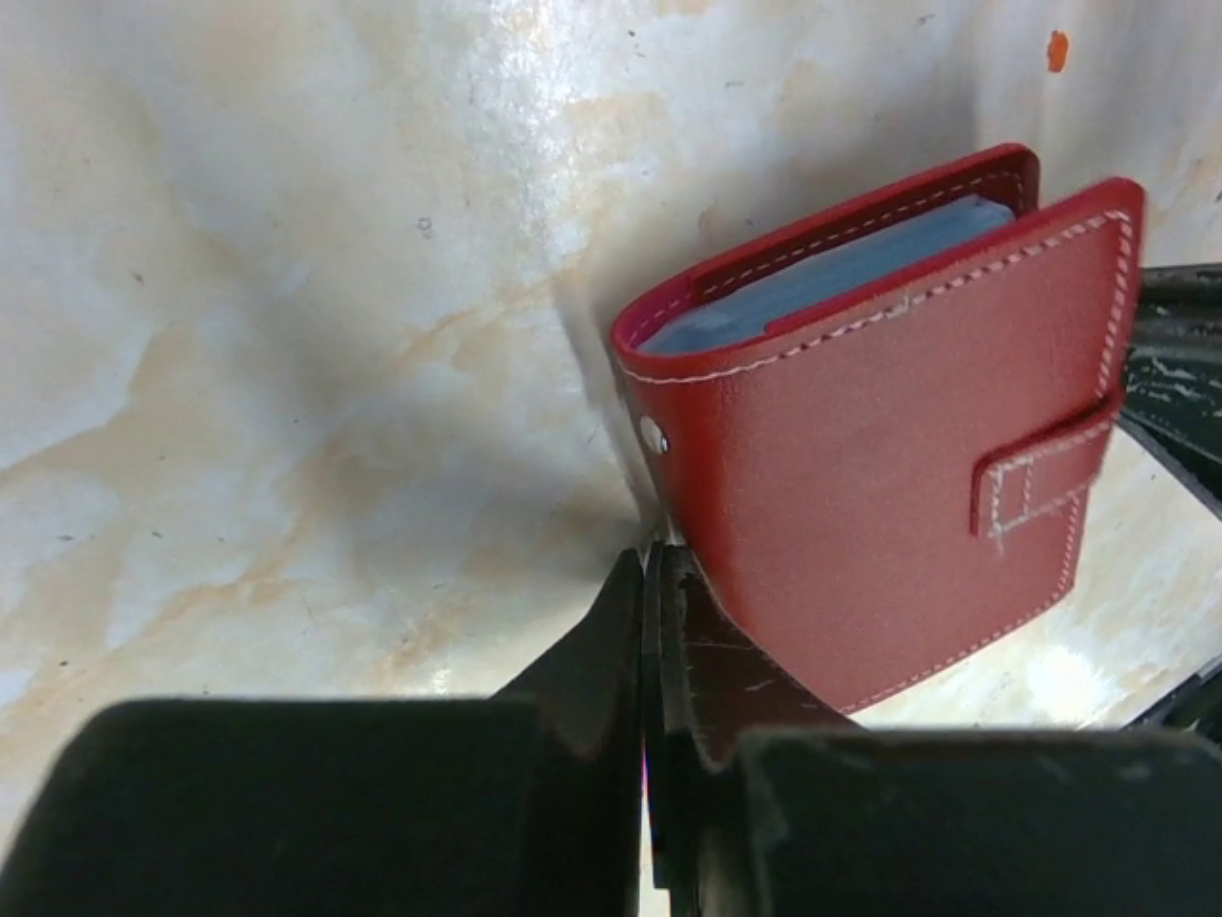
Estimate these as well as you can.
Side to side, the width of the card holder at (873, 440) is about 7.8 centimeters.
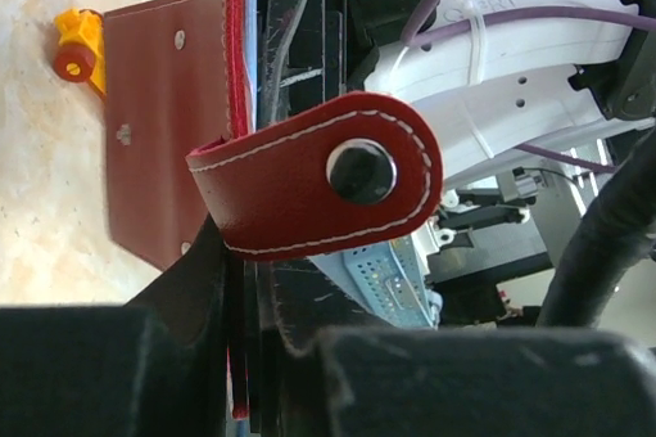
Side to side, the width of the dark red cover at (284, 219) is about 2.4 centimeters.
